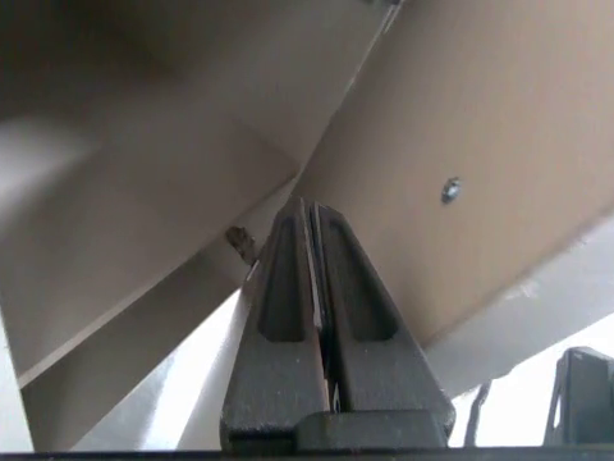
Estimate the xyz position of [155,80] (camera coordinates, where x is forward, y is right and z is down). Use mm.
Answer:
(467, -173, -172)

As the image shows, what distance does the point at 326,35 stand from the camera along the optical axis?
39.6 cm

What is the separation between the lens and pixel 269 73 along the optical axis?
0.44 m

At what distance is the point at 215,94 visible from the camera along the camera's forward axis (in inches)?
18.89

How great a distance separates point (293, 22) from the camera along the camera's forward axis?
1.321 ft

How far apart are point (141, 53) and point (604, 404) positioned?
60.6 cm

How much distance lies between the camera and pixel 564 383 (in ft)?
1.38

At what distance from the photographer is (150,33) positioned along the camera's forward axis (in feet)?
1.54

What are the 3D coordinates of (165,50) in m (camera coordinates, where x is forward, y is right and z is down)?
(0.477, -0.165, -0.209)

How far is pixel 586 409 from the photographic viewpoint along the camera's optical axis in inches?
15.46

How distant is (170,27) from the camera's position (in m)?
0.46

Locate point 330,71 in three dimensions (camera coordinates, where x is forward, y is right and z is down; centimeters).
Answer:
(41.4, 2.2, -15.6)

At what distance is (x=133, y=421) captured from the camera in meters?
0.58
